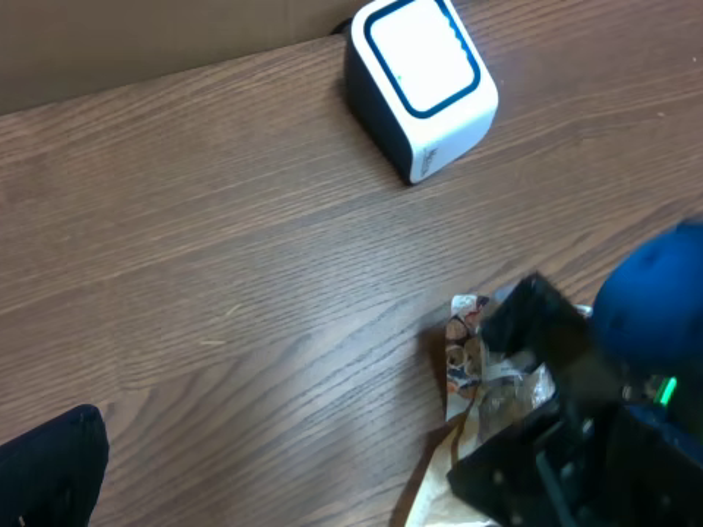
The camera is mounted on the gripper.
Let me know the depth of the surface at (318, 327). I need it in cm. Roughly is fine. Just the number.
37
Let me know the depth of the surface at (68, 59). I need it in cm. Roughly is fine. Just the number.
37
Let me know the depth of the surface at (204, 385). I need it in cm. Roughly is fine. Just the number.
35
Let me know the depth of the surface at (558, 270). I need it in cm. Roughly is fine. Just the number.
40
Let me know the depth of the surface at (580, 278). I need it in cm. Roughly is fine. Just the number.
40
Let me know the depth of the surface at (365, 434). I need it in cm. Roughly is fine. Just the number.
35
